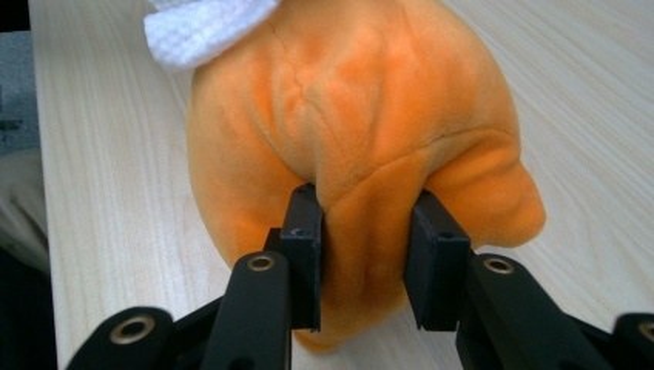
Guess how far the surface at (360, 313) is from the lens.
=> About 3.9 inches.
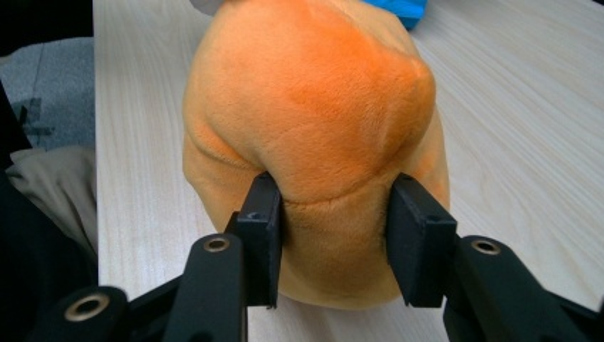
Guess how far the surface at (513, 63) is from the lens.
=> About 12.1 inches.
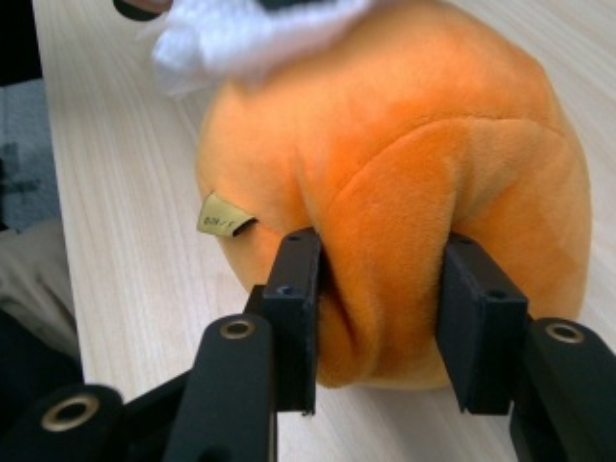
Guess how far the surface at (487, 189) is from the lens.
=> About 3.5 inches.
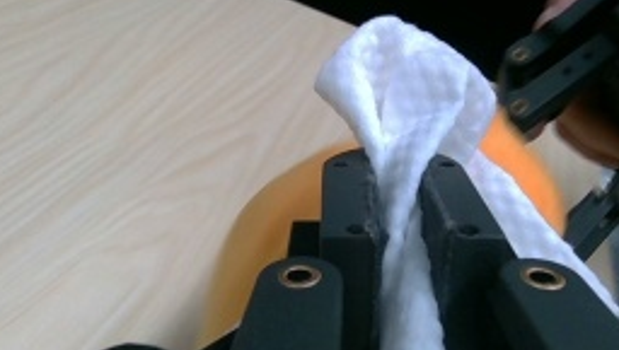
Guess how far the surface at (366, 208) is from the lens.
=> About 3.3 inches.
